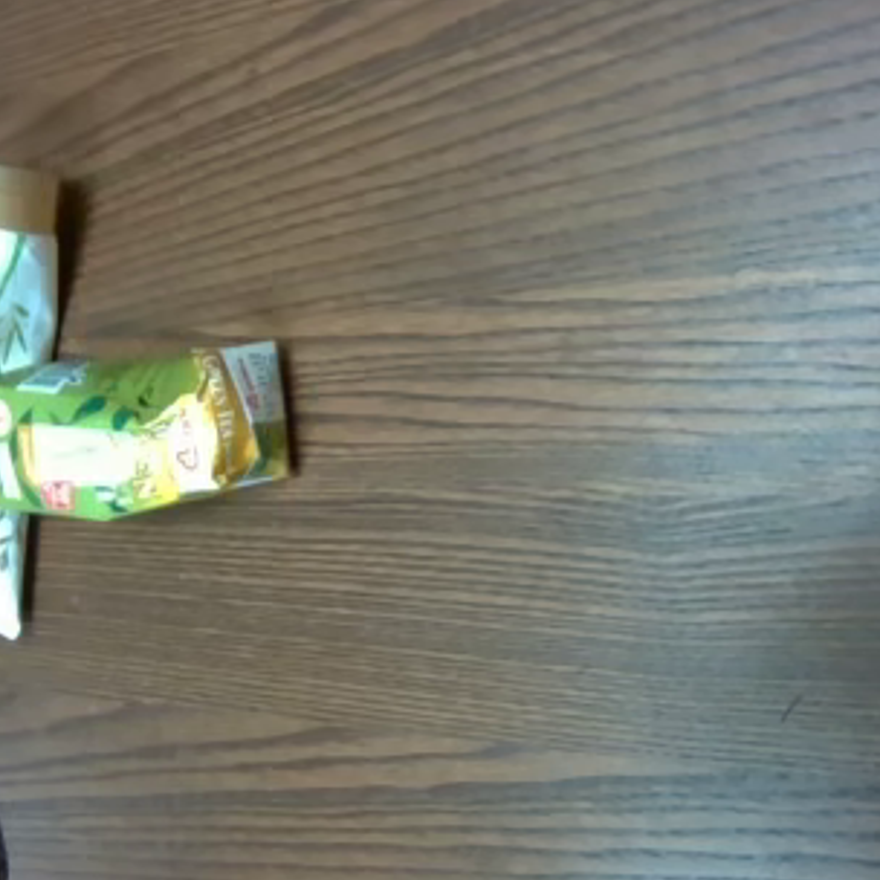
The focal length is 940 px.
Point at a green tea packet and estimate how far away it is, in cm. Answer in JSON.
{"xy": [120, 438], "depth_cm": 35.4}
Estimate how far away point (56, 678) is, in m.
0.439
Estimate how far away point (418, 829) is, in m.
0.361
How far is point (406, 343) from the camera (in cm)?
35.5
